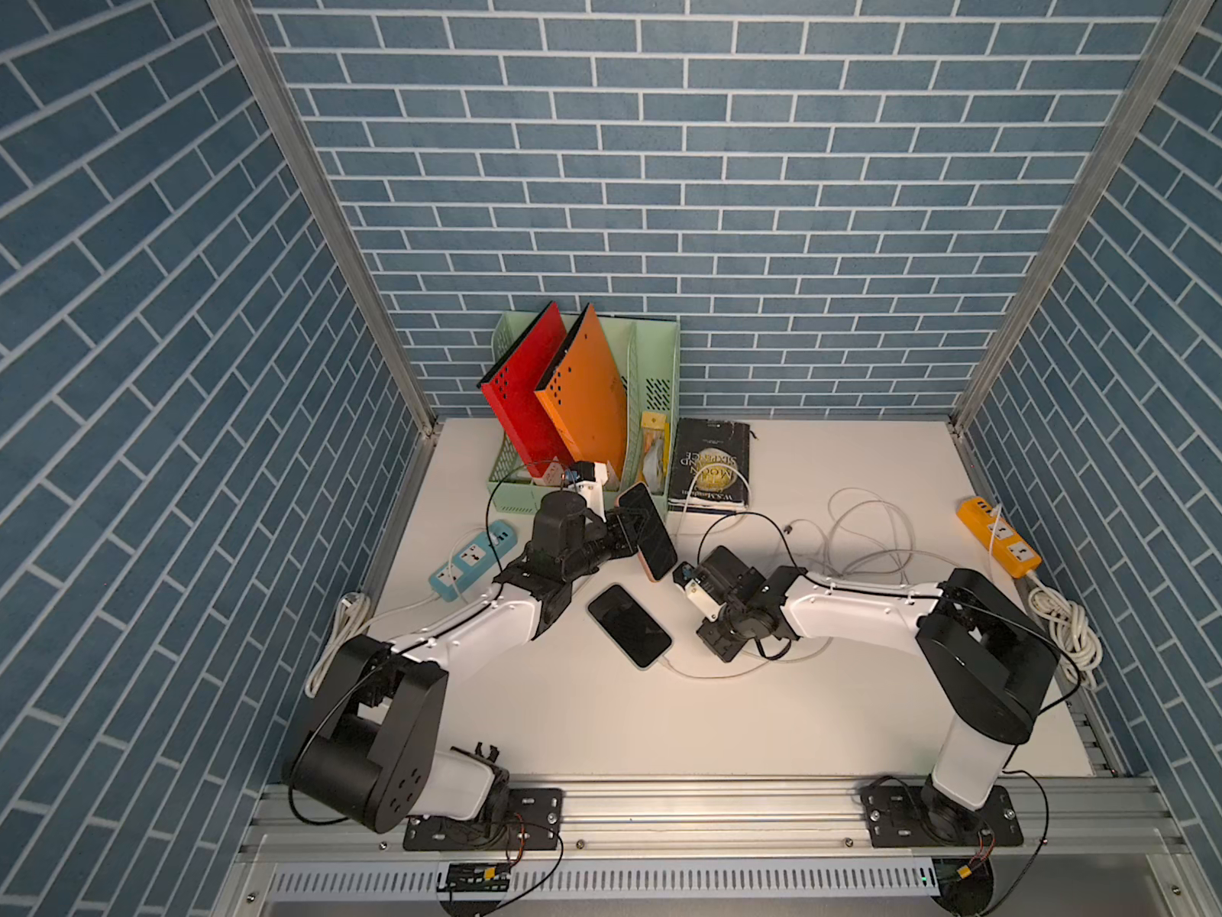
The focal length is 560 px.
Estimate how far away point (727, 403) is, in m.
1.247
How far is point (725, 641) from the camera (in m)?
0.816
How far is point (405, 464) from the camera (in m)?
1.199
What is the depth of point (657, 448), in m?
1.119
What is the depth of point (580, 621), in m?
0.936
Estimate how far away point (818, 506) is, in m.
1.092
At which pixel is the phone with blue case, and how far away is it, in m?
(641, 638), 0.911 m
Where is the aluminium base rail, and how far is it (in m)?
(701, 850), 0.739 m
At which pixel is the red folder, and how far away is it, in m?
(509, 388), 0.887 m
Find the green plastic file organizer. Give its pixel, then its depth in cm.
(511, 481), 111.7 cm
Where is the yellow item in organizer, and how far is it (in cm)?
(655, 429), 118.8 cm
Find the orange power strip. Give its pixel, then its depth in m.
(980, 516), 1.044 m
